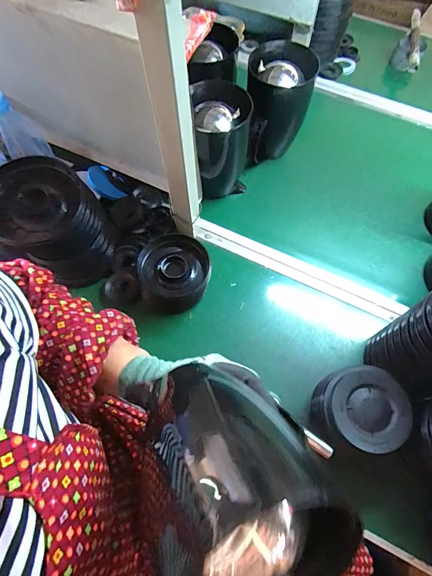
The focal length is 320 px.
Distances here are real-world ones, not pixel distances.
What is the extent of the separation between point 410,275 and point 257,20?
2.616 ft

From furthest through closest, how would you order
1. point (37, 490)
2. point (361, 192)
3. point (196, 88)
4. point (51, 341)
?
1. point (361, 192)
2. point (196, 88)
3. point (51, 341)
4. point (37, 490)

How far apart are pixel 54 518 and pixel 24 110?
72.0 centimetres

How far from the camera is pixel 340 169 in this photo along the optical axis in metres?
0.77

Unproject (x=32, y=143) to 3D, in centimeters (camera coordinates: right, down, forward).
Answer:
(-37.5, -29.5, 67.4)

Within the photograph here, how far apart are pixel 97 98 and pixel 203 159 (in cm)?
20.5

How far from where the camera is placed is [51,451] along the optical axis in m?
0.23

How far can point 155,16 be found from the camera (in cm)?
33.0

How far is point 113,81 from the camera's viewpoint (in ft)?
1.65

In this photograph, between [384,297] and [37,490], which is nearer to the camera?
[37,490]

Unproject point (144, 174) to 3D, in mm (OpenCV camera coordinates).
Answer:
(-141, -224, 648)

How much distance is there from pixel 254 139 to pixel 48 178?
405 mm

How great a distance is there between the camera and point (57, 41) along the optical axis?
0.47 m

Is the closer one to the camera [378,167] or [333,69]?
[378,167]

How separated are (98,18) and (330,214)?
0.52 m

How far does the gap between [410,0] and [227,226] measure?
4.549ft

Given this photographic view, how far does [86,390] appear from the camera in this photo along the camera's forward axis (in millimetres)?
342

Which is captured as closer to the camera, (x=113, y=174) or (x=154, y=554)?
(x=154, y=554)

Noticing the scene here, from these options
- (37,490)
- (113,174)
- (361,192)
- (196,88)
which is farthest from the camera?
(361,192)

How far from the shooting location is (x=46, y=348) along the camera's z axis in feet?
1.16

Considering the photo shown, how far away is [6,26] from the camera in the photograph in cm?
48.3

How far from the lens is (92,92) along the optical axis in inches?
21.63

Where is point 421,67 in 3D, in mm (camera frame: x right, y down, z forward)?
(584, -623, 920)
